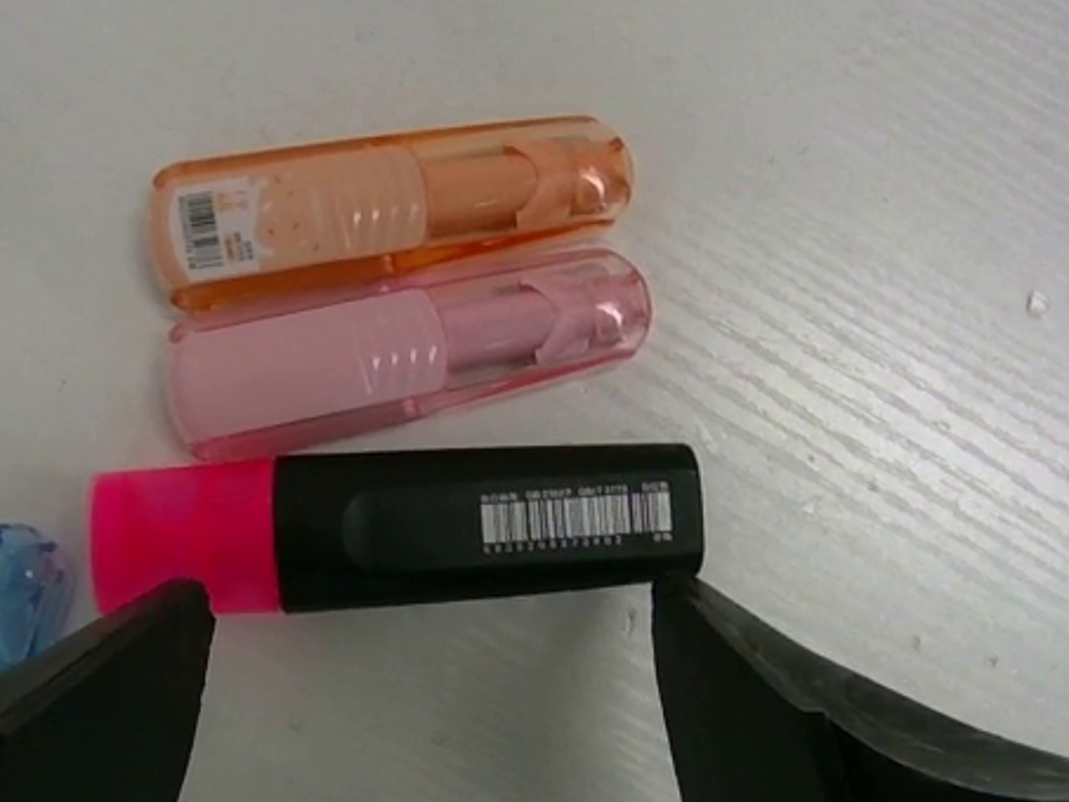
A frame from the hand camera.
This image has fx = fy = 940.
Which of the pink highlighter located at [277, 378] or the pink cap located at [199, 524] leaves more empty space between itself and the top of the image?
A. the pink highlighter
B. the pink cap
B
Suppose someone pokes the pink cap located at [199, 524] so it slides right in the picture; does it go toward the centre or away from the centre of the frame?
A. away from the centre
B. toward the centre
B
